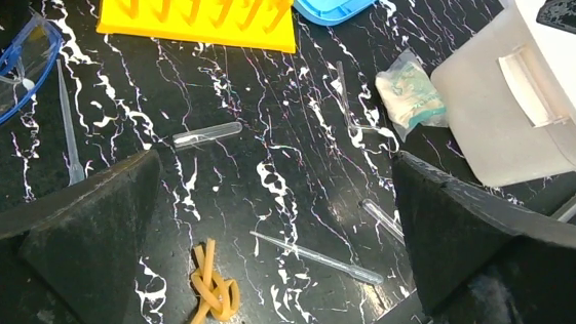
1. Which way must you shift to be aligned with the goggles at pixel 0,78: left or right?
left
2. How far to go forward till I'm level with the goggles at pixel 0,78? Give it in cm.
16.6cm
